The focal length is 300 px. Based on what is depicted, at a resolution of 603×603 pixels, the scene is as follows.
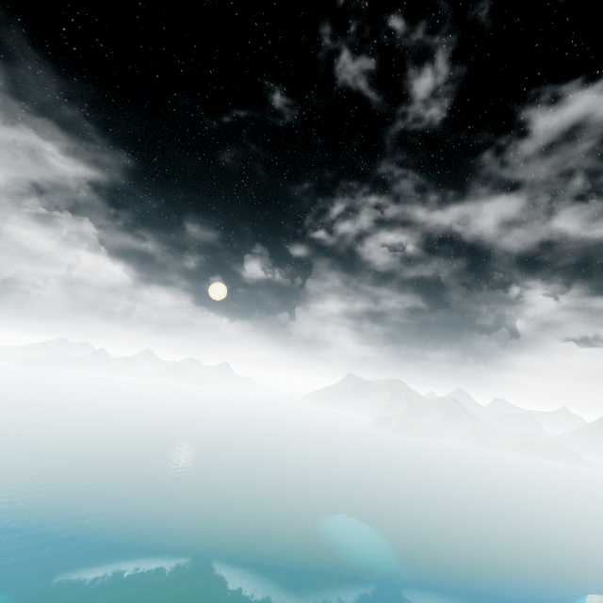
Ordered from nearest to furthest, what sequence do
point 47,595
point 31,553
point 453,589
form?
point 47,595 < point 31,553 < point 453,589

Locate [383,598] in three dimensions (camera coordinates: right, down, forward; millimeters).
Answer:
(17893, 64517, 65438)

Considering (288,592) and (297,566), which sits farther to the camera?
(297,566)

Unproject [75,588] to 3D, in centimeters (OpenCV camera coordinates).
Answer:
(-4343, 5522, 5803)

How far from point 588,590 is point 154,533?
11264 cm

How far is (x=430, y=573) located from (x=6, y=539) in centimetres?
10147

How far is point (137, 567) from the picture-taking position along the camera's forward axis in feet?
214

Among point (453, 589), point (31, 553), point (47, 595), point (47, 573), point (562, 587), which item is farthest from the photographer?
point (562, 587)

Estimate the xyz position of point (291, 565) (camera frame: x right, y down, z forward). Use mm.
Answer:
(-2512, 67112, 76562)

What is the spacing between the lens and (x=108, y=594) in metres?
59.0

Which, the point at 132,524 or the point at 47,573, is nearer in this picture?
the point at 47,573

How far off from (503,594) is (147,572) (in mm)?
80383

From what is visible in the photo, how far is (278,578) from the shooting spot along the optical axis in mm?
69500

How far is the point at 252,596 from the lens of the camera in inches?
2527

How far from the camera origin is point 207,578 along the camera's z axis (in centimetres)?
6575

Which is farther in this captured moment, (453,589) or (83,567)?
(453,589)

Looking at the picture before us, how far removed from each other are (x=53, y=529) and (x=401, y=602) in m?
82.5

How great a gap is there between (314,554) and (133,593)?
42.5m

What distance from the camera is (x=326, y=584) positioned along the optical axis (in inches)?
2704

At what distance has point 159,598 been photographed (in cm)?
5988

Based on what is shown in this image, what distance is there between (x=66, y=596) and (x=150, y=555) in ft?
54.0

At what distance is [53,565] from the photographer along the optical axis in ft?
206

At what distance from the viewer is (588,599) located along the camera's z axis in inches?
2482
